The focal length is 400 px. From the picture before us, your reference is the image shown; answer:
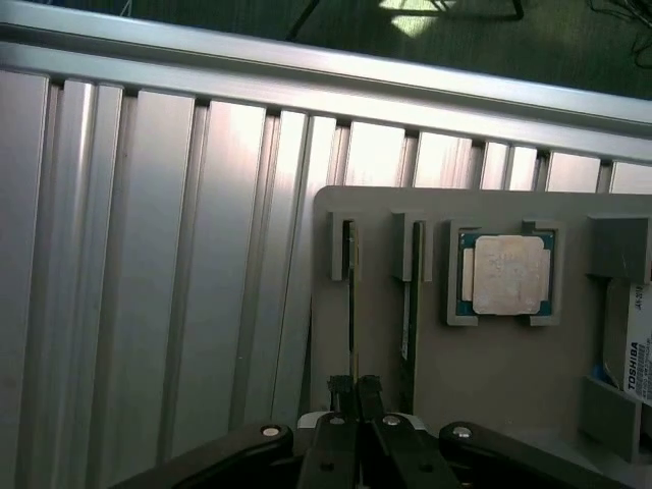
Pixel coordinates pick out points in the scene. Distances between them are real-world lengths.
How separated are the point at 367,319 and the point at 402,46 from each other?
101.7 centimetres

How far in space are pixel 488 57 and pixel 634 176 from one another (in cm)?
97.8

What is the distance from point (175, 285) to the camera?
22.9 centimetres

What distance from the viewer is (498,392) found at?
234mm

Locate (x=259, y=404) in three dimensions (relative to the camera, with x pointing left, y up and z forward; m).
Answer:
(0.038, -0.091, 0.234)

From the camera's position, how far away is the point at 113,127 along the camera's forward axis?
222 millimetres

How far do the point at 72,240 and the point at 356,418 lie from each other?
197 millimetres

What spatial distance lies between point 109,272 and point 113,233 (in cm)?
2.2

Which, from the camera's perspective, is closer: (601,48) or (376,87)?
(376,87)

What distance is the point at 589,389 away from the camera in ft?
0.759

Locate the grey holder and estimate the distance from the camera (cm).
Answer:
(489, 378), 23.3 cm

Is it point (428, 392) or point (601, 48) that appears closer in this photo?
point (428, 392)

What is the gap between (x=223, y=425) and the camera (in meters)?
0.233

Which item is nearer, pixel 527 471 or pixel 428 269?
pixel 527 471

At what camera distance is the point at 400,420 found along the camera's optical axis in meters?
0.103

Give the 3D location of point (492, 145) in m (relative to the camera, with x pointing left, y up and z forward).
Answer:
(-0.098, 0.061, 0.234)

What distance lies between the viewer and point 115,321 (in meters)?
0.228

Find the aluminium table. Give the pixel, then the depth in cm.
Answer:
[154, 256], 22.7 cm

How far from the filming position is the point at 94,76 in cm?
22.0
